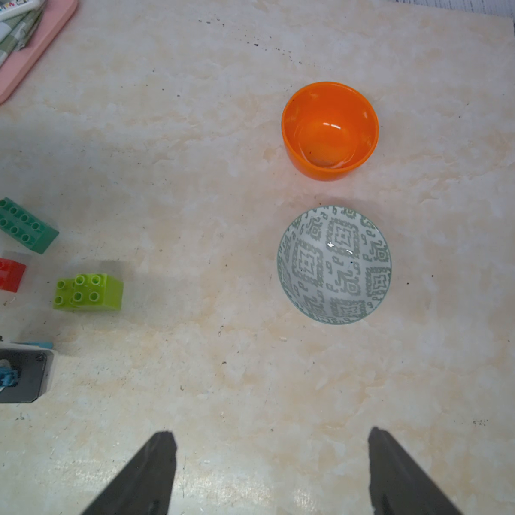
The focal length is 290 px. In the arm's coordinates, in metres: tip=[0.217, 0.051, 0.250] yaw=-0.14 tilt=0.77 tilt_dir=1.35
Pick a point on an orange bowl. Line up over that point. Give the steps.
Orange bowl: pixel (328, 116)
Where the gripper would land: (258, 390)
Offset right in the picture ≈ 0.082 m
Offset up in the picture ≈ 0.318 m
Picture right, in the arm's axes = (cos(yaw), sin(yaw)) = (cos(-0.14), sin(-0.14)) = (0.990, -0.140)
Picture up, in the arm's axes = (-sin(yaw), cos(yaw)) = (0.140, 0.990)
Move = offset right × picture right + offset up × picture up = 0.082 × (0.990, -0.140) + 0.318 × (0.140, 0.990) = (0.126, 0.303) m
Goal = tip + move = (0.217, 0.051) + (0.126, 0.303) = (0.343, 0.354) m
Distance to move = √(0.126² + 0.303²) = 0.328 m
Lined up before the move (within 0.02 m)? 0.328 ≥ 0.02, so no
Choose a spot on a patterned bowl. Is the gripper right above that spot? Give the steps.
Patterned bowl: pixel (334, 254)
Where the gripper would land: (258, 390)
Offset right in the picture ≈ 0.085 m
Offset up in the picture ≈ 0.141 m
Picture right, in the arm's axes = (cos(yaw), sin(yaw)) = (cos(-0.14), sin(-0.14)) = (0.990, -0.140)
Picture up, in the arm's axes = (-sin(yaw), cos(yaw)) = (0.140, 0.990)
Move = offset right × picture right + offset up × picture up = 0.085 × (0.990, -0.140) + 0.141 × (0.140, 0.990) = (0.104, 0.128) m
Goal = tip + move = (0.217, 0.051) + (0.104, 0.128) = (0.321, 0.179) m
Distance to move = √(0.104² + 0.128²) = 0.165 m
Lined up (within 0.02 m)? 0.165 ≥ 0.02, so no
